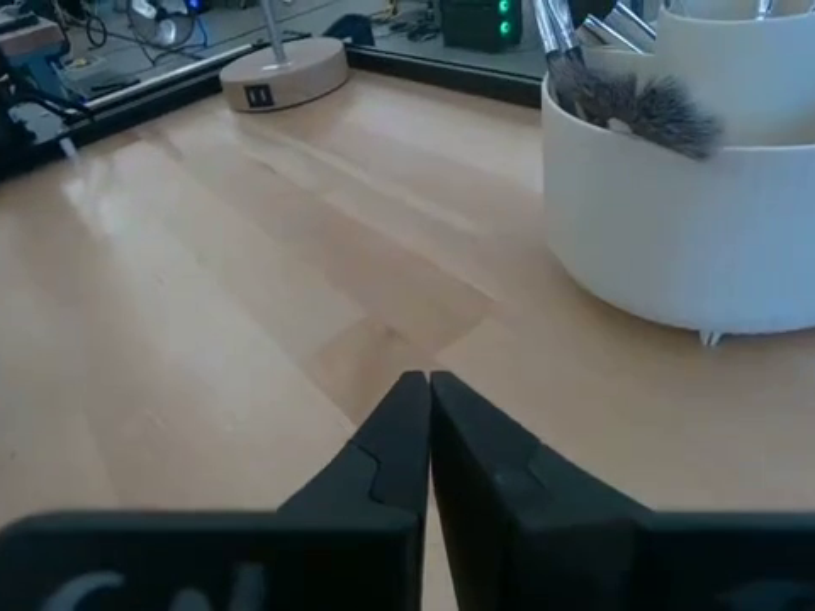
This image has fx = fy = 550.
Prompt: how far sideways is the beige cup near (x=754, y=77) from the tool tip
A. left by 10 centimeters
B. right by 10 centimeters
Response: B.

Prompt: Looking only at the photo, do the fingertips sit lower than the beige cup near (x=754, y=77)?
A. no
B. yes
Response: B.

